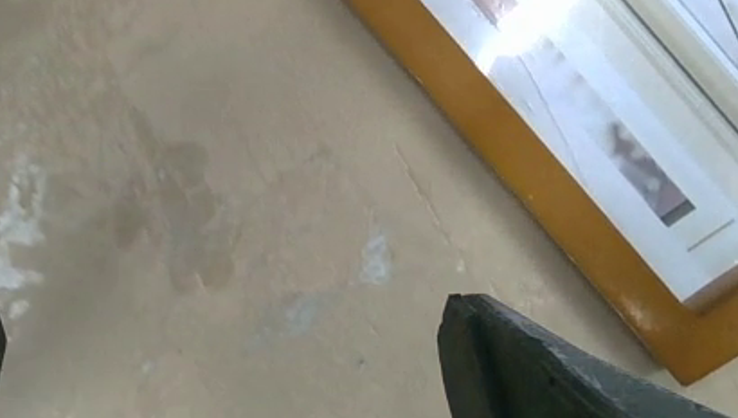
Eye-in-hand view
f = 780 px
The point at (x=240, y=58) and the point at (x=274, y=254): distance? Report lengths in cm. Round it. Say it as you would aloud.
eight centimetres
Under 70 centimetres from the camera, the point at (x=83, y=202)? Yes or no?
yes
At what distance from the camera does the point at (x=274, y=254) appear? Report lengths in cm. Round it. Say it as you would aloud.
thirty centimetres
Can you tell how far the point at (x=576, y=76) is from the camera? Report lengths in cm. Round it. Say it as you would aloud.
thirty centimetres
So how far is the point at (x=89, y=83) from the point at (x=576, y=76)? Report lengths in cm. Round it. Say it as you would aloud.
eighteen centimetres
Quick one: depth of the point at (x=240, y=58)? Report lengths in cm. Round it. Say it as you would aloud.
thirty centimetres
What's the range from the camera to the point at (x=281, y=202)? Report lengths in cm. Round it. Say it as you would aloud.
thirty centimetres
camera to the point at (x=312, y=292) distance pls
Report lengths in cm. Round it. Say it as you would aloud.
thirty centimetres
